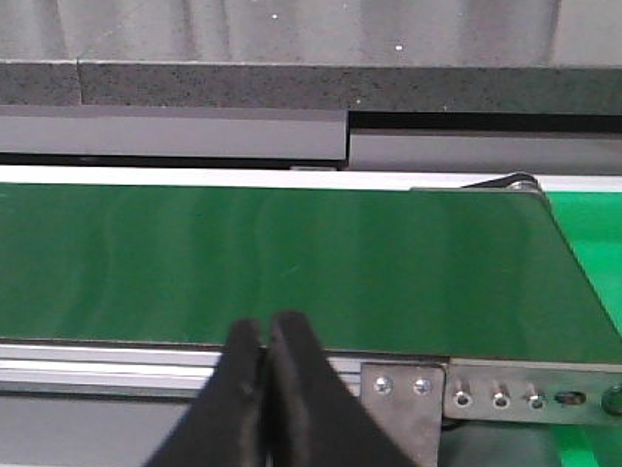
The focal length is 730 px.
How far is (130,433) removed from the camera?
35.9cm

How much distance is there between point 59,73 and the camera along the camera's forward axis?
57.6 centimetres

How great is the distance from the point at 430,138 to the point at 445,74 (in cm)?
6.3

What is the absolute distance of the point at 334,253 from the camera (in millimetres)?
372

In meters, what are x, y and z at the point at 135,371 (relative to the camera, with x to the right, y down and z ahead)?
(-0.074, 0.058, 0.310)

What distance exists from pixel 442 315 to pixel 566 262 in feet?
0.266

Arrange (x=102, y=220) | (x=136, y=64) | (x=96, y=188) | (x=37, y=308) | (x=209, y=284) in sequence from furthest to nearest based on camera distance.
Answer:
(x=136, y=64), (x=96, y=188), (x=102, y=220), (x=209, y=284), (x=37, y=308)

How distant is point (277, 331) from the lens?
4.24 inches

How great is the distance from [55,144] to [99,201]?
23.5 cm

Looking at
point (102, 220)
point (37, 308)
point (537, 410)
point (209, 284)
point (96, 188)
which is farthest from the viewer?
point (96, 188)

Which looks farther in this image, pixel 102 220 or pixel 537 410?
pixel 102 220

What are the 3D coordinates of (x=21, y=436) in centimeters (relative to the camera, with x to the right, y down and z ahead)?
(-14.0, 9.8, 35.5)

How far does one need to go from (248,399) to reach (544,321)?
26.1cm

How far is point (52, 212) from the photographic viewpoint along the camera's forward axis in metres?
0.404

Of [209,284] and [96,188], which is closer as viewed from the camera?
[209,284]

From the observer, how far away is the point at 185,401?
0.354 meters

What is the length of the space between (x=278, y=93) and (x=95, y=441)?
321 mm

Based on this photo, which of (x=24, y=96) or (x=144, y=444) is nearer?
(x=144, y=444)

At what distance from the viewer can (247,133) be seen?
0.613m

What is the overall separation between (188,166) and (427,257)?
316mm

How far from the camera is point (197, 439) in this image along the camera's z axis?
80 mm

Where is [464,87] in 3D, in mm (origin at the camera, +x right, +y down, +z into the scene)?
(121, -115, 577)

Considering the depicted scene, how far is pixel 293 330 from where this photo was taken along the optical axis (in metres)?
0.109
